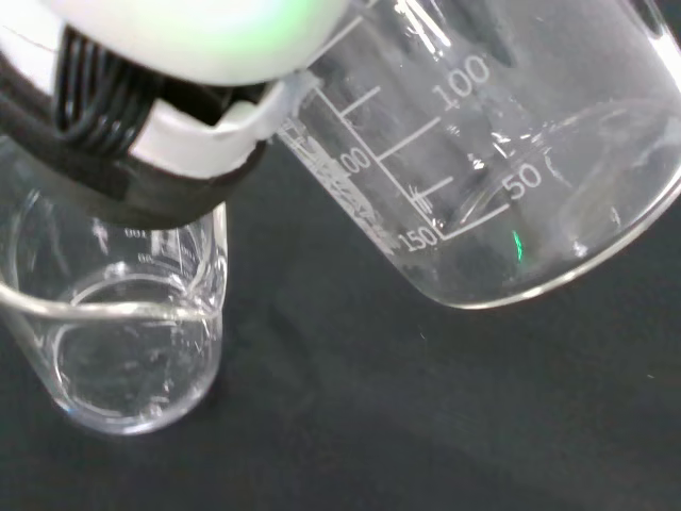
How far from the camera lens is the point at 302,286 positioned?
0.28 metres

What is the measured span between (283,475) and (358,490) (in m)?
0.03

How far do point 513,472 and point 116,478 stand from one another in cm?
14.7

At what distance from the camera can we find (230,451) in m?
0.24

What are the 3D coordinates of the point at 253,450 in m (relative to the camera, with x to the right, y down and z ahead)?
(-0.033, 0.072, 0.242)

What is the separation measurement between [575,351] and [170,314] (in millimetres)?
173

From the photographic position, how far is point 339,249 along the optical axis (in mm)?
296

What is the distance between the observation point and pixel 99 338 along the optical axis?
0.25 metres

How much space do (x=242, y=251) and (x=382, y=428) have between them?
0.10m

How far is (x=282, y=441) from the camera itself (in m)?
0.25

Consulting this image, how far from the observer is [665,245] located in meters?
0.33

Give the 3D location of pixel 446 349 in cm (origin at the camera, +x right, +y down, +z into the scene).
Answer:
(4.4, 4.0, 27.6)

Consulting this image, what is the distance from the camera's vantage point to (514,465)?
254 millimetres

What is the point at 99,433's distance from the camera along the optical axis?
237 mm

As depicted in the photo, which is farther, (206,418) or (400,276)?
(400,276)

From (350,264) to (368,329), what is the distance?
1.29 inches

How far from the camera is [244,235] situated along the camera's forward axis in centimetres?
29.2

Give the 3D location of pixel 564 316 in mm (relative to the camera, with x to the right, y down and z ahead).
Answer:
(99, 27, 294)

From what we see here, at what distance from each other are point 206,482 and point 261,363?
1.94 inches

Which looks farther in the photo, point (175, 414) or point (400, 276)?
point (400, 276)
